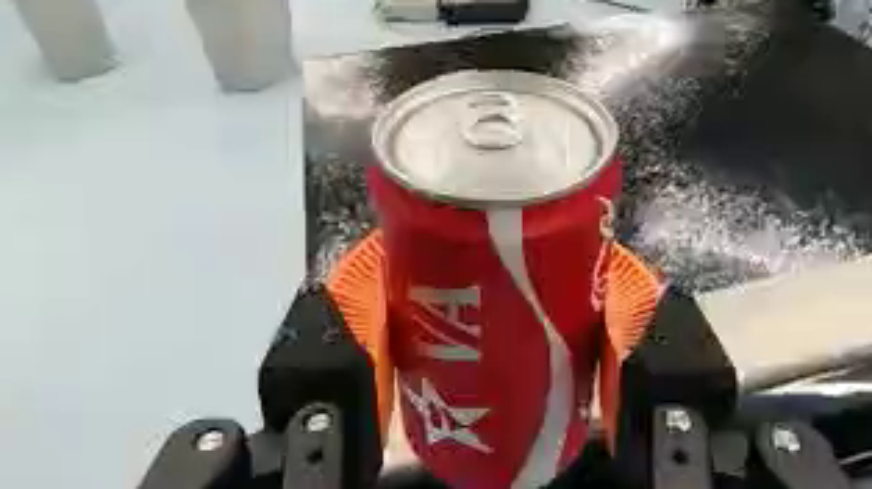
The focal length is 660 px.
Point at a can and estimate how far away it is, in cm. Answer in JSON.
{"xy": [495, 320], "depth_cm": 14.4}
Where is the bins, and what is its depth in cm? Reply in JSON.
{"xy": [245, 26], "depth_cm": 207.6}
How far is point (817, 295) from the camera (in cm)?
33.2
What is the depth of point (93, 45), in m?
2.244
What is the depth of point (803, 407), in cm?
29.0
